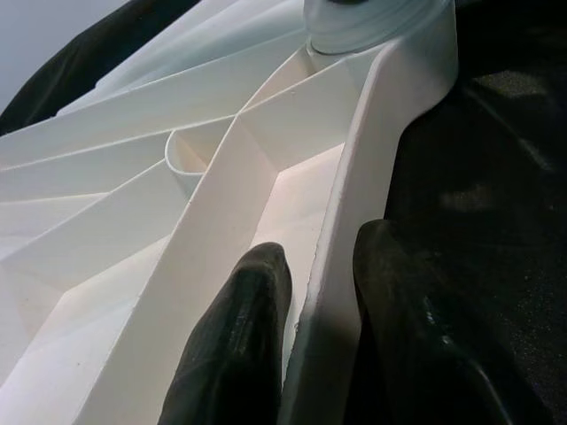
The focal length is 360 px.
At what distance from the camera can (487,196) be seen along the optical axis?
114mm

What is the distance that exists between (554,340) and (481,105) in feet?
0.305

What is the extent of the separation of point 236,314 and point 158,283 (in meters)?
0.053

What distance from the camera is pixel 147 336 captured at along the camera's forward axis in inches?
4.06

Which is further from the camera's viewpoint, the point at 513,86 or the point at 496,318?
the point at 513,86

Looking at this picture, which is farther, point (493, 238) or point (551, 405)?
point (493, 238)

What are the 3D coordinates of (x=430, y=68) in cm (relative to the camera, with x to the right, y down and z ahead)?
(5.6, -5.7, 14.0)

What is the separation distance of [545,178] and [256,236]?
103 mm

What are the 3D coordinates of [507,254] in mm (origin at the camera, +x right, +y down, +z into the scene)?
(61, 12, 99)

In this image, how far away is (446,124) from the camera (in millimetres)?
142

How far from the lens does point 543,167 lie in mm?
110

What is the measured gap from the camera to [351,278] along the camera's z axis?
9.1 cm

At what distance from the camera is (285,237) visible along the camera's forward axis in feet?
0.456

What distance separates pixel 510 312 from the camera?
0.089 m

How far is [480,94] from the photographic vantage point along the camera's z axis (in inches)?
5.63

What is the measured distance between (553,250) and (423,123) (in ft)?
0.242

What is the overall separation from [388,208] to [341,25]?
74mm

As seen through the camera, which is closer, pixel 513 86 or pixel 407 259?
pixel 407 259

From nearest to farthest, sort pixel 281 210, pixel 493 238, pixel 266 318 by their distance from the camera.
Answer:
1. pixel 266 318
2. pixel 493 238
3. pixel 281 210

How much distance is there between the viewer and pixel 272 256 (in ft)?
0.283

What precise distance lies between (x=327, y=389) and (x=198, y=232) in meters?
0.072

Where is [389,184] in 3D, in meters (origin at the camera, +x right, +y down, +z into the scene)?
(0.035, -0.010, 0.124)

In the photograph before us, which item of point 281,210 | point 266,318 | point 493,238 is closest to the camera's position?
point 266,318
